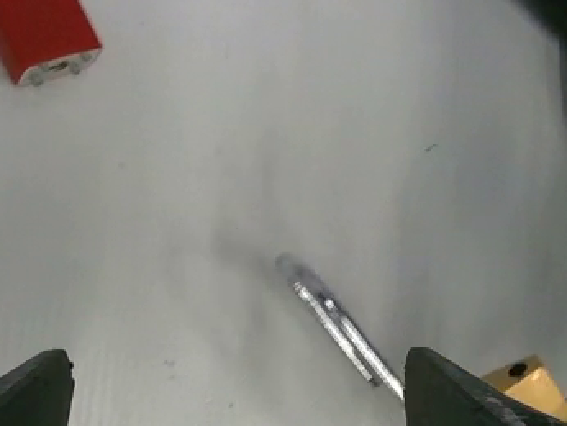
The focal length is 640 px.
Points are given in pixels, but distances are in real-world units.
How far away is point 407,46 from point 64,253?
0.20 metres

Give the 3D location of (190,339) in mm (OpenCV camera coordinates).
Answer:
(-38, 52, 259)

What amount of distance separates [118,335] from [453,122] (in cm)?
21.0

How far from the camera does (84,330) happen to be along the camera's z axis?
0.24 m

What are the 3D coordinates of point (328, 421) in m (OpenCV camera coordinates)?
(0.021, 0.097, 0.292)

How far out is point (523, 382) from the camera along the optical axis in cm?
22.7

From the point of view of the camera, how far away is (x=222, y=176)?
27.4cm

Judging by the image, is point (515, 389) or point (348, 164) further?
point (348, 164)

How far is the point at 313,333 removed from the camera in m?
0.29

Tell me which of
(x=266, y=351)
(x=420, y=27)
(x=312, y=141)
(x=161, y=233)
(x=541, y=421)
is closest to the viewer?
(x=541, y=421)

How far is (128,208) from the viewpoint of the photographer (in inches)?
9.86

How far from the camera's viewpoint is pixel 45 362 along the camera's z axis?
12.9 centimetres

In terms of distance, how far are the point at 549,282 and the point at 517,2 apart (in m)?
0.16

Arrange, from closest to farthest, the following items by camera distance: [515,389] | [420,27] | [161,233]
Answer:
[515,389] < [161,233] < [420,27]

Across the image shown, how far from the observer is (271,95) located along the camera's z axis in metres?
0.29

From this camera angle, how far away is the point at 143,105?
0.26 metres

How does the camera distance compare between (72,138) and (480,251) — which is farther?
(480,251)

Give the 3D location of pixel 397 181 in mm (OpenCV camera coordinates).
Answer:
(56, -15, 326)

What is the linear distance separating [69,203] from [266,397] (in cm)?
11.8

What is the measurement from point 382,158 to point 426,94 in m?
0.05

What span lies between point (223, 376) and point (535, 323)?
20.3 centimetres

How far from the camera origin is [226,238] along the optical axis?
0.27m

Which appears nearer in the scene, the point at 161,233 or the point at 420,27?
the point at 161,233
